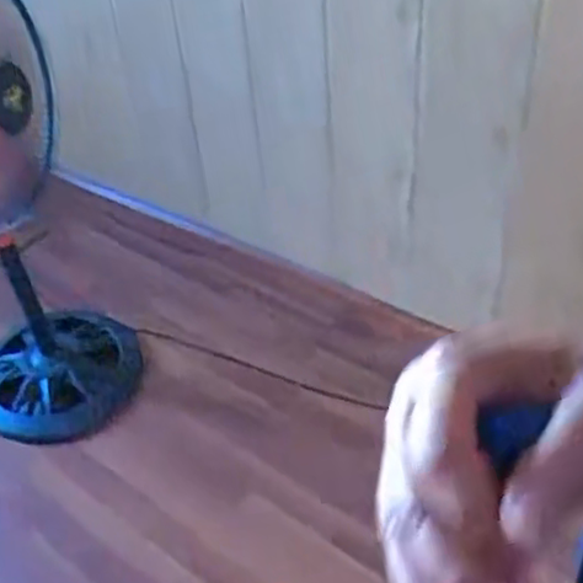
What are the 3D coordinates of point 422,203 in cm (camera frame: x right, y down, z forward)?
(29.0, -19.6, 192.6)

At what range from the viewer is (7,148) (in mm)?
1366

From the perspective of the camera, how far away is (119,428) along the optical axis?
163.2 cm

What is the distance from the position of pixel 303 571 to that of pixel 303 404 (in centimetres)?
45.2

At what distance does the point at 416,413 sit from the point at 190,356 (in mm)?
1523

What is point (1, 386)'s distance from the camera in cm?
170.9

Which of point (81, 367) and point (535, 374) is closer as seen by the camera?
point (535, 374)

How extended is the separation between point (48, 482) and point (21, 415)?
198 millimetres

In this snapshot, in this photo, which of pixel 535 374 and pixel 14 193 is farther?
pixel 14 193

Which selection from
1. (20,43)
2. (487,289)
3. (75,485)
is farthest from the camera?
(487,289)

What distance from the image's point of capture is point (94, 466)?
160.4 cm

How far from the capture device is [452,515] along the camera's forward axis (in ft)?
0.866

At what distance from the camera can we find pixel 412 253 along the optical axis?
2.033m

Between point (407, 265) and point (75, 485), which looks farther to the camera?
point (407, 265)

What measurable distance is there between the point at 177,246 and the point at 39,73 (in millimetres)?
640

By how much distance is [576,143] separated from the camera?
1.532 meters

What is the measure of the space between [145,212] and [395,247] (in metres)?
0.656

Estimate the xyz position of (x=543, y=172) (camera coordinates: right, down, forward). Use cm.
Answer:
(44.5, -21.1, 156.1)

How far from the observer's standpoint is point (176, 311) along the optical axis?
1855 millimetres

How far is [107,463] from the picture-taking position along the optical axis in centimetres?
161.2

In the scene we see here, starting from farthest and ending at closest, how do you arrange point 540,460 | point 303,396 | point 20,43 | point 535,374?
point 303,396, point 20,43, point 535,374, point 540,460

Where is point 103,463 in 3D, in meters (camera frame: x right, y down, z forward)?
(-0.374, 0.343, 1.610)

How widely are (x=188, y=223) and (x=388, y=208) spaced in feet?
1.691
